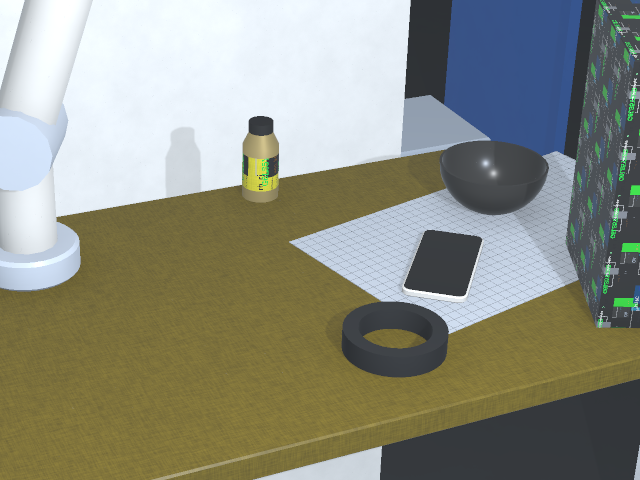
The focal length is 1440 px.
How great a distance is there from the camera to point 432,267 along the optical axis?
5.274 feet

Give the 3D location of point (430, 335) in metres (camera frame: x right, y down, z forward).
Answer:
(0.113, 0.098, 1.474)

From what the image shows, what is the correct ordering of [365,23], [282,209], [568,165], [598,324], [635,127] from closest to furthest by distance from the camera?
[635,127], [598,324], [282,209], [568,165], [365,23]

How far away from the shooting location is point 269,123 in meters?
1.724

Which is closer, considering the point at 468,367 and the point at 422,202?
the point at 468,367

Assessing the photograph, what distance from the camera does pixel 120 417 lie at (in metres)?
1.350

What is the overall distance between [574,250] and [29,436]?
661mm

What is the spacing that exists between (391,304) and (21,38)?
0.465 m

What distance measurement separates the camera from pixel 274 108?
81.70 inches

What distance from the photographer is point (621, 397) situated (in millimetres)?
2942

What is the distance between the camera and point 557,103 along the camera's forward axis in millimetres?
3476

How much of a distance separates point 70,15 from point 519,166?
0.631 m

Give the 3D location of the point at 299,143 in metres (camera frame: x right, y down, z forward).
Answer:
(-0.030, -0.142, 2.120)

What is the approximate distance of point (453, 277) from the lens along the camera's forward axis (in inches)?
62.55

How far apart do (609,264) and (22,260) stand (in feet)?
2.031

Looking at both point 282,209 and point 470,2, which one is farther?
point 470,2

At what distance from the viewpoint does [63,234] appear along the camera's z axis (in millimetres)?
1593
